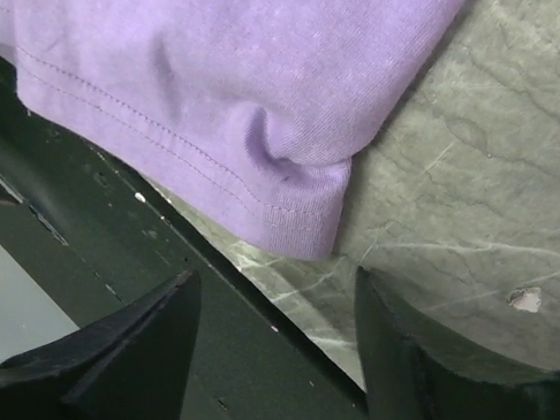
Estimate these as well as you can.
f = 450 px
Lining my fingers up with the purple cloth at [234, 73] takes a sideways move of 0.011 m left.
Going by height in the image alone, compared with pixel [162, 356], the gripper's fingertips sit higher.
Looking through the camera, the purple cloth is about 0.124 m away.
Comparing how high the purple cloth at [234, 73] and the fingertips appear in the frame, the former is higher.
